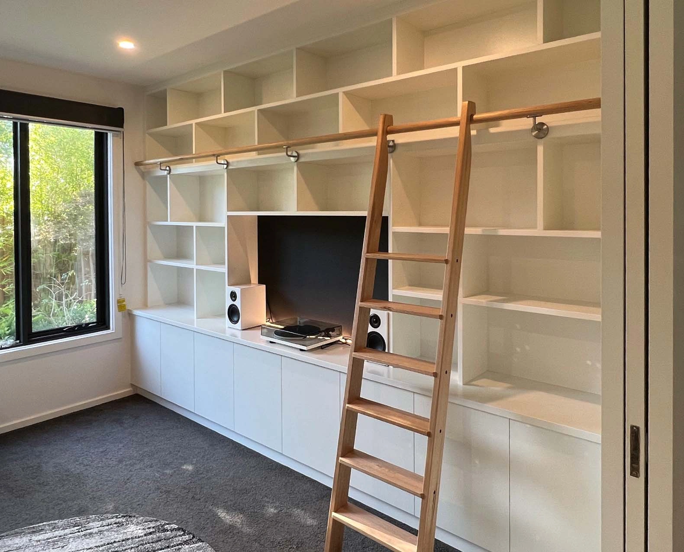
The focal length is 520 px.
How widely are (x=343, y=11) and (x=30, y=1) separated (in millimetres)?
1509

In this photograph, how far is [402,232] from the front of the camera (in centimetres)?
252

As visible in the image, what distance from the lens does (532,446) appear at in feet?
6.42

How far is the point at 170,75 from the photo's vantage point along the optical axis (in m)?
3.73

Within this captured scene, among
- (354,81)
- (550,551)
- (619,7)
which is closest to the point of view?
(619,7)

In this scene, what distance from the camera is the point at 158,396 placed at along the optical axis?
394 cm

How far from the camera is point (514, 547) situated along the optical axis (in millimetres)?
2035

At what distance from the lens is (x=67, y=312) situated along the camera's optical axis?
3.83 metres

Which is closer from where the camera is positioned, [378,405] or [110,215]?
[378,405]

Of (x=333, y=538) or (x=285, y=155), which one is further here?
(x=285, y=155)

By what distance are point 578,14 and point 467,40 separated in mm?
510

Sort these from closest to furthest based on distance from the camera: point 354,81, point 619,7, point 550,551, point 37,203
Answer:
point 619,7 < point 550,551 < point 354,81 < point 37,203

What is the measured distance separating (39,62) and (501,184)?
309cm

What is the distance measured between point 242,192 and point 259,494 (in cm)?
191

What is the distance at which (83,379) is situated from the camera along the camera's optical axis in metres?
3.84

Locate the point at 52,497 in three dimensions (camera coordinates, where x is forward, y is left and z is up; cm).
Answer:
(263, 147, -113)

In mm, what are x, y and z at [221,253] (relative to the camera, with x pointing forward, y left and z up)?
(3939, 913, 169)

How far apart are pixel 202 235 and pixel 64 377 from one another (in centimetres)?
142

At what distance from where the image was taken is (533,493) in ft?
6.45

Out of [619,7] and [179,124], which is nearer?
[619,7]

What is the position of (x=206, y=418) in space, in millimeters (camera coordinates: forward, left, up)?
(3467, 908, -951)

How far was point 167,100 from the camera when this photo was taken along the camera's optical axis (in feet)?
12.5

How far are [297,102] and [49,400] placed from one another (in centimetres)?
269
